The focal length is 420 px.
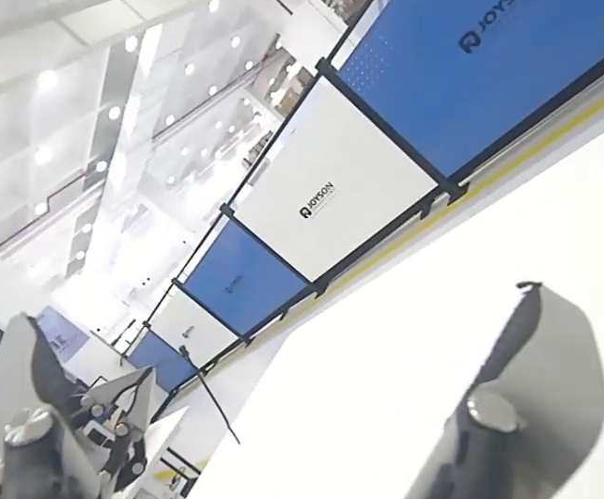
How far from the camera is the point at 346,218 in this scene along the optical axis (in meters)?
2.592

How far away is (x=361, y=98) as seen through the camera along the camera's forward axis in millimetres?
2133

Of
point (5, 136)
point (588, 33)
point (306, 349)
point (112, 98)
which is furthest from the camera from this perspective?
point (112, 98)

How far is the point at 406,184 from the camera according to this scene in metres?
2.340

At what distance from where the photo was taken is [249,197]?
2754 millimetres

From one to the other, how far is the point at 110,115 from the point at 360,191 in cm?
395.2

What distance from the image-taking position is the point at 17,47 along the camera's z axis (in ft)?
12.211

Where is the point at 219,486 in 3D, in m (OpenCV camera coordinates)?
(-0.118, 0.339, 0.562)

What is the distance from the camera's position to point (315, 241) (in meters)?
2.766

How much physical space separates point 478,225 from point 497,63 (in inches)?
63.40

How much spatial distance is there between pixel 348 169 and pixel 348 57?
22.60 inches

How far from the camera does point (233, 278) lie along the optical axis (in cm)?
318.6

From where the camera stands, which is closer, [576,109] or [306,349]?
[306,349]

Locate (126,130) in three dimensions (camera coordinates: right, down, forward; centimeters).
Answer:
(-219.0, -144.7, 525.7)

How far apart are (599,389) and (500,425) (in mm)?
22

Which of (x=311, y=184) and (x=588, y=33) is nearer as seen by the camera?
(x=588, y=33)

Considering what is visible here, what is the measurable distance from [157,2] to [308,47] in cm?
204.7

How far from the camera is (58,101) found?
14.449 feet

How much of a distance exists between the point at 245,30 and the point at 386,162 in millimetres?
4687

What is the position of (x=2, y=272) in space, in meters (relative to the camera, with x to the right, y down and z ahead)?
(-2.696, 0.227, 3.650)

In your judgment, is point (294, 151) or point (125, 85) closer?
point (294, 151)

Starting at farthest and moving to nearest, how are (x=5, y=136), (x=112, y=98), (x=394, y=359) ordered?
(x=112, y=98) > (x=5, y=136) > (x=394, y=359)

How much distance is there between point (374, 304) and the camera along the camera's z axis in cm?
60.3
